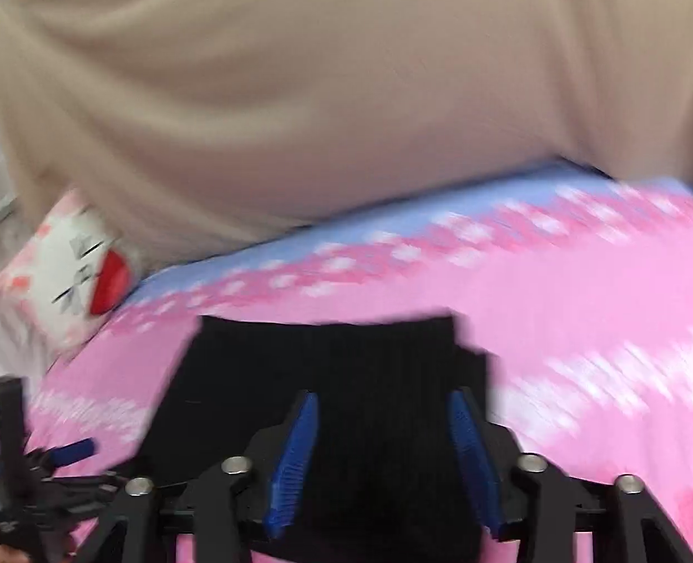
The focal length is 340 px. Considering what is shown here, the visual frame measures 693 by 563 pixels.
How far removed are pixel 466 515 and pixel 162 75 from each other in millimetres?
622

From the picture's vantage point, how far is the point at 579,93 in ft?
1.123

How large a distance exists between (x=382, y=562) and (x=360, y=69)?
483 millimetres

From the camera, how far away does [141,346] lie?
0.524 meters

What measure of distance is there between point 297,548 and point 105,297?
0.806m

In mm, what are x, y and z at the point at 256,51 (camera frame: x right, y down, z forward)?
(-126, -303, 368)

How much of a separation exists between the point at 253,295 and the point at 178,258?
0.364 meters

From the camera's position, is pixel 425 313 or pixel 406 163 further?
pixel 406 163

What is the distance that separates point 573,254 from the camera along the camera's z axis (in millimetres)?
315

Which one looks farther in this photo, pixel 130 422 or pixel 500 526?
pixel 130 422

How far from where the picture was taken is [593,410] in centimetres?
17.6

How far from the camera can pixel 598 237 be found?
1.054 ft

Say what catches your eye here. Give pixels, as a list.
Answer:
- pants (360, 384)

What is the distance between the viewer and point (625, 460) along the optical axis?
5.39 inches

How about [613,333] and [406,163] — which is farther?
[406,163]

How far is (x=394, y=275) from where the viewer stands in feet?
1.329

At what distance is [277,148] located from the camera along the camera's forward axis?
466mm

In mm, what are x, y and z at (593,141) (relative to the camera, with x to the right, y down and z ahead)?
(356, -222, 385)
